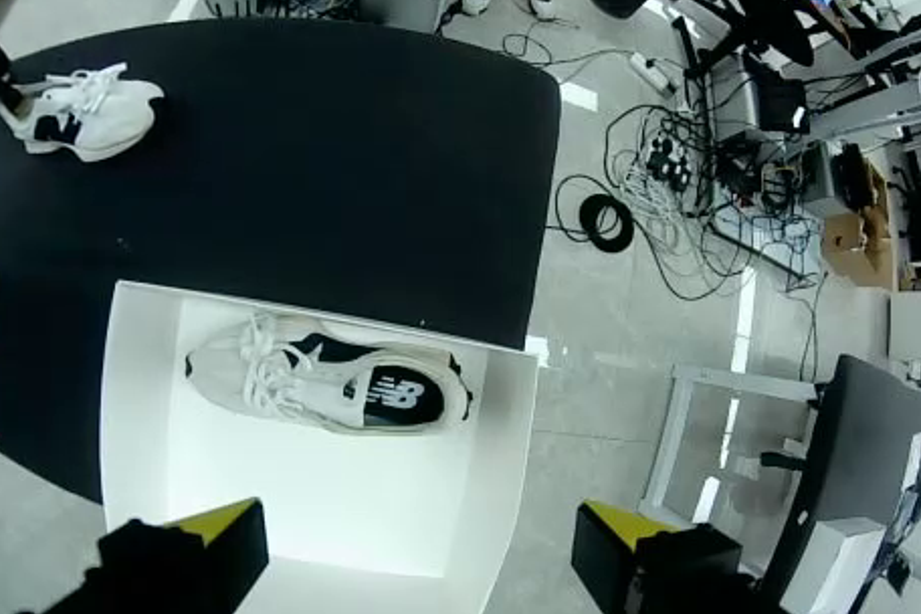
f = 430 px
Seen from the camera, of the boxed shoe and the shoebox the further one is the shoebox.
Width-wise, the boxed shoe comes in at 8.2 centimetres.
